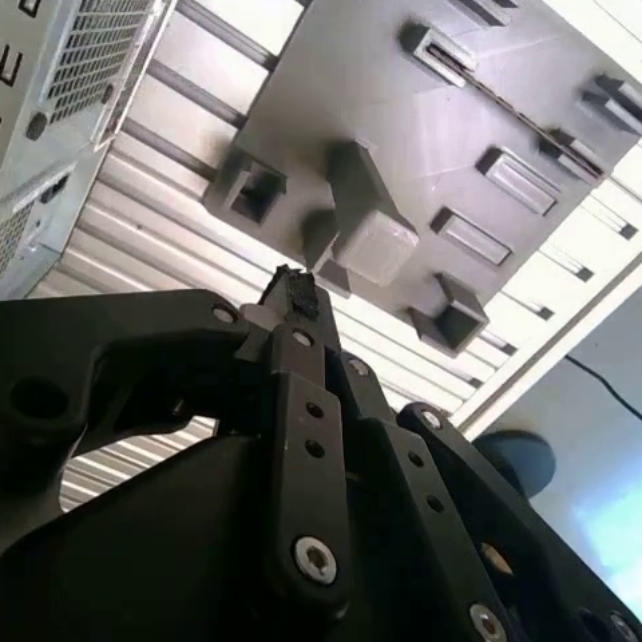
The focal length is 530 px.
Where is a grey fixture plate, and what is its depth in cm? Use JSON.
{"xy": [343, 83], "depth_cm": 31.4}
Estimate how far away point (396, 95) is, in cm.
31.7
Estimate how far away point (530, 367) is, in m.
0.43
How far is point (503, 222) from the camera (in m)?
0.36
